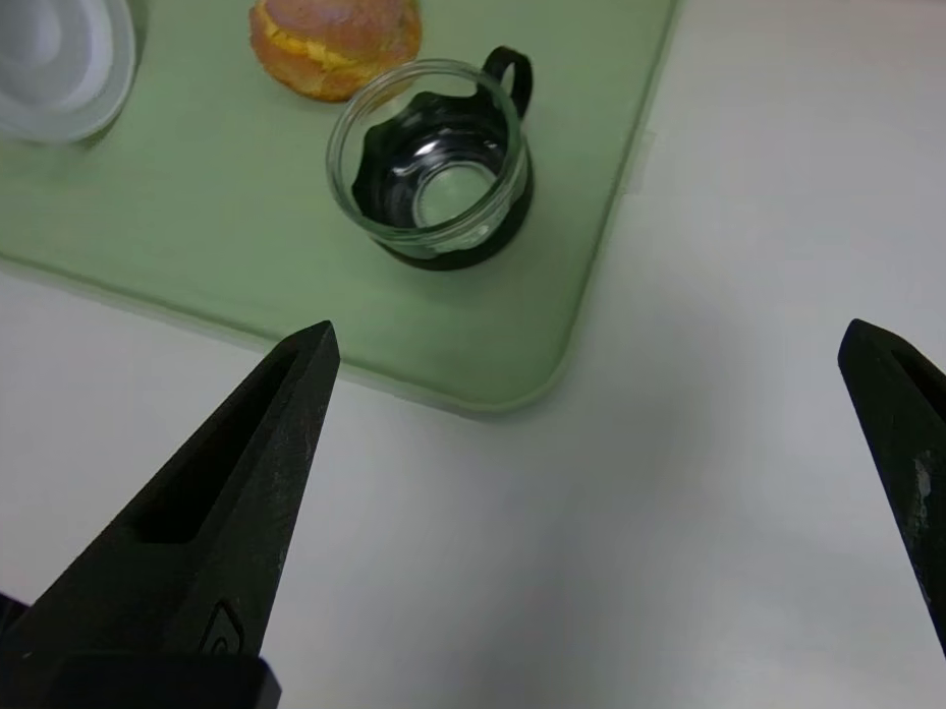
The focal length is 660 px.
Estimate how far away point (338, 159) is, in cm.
25.8
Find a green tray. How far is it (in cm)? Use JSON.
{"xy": [178, 212], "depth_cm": 32.6}
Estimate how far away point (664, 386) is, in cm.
26.6
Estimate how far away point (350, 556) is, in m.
0.273
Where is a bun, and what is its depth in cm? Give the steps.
Pixel: (327, 42)
Endpoints: (255, 50), (416, 50)
Apparent size = 416 - 255 = 161 px
Actual size: about 7.3 cm
Distance = focal length * actual size / apparent size = 660 * 7.3 / 161 = 29.9 cm
